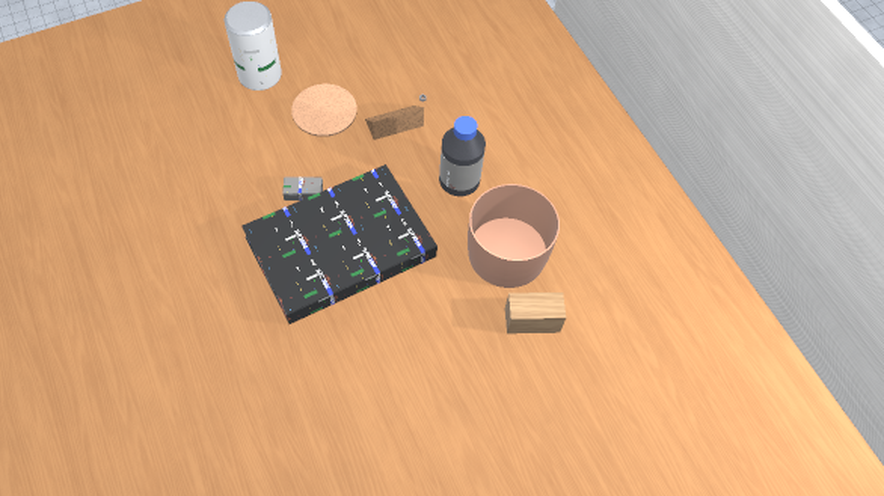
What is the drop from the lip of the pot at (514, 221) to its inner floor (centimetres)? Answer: 7.4
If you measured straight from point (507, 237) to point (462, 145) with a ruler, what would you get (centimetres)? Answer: 14.1
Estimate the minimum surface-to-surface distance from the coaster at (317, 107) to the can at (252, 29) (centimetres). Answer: 4.1
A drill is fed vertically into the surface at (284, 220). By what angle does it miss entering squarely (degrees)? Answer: 0
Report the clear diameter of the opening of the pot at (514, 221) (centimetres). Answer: 11.0
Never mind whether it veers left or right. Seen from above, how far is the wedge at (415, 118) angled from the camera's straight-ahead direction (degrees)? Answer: 65
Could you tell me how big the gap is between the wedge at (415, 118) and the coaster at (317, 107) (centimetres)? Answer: 1.4
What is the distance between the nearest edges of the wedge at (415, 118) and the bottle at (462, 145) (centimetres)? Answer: 7.8
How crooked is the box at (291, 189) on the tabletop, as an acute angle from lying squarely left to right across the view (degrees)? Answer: 1
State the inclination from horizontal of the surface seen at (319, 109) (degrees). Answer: 0
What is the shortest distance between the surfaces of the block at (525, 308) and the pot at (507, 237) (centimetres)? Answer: 2.6
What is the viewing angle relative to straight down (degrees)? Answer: 30
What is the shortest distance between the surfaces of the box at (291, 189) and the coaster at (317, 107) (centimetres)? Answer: 8.5
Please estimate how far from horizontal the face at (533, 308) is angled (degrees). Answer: 0
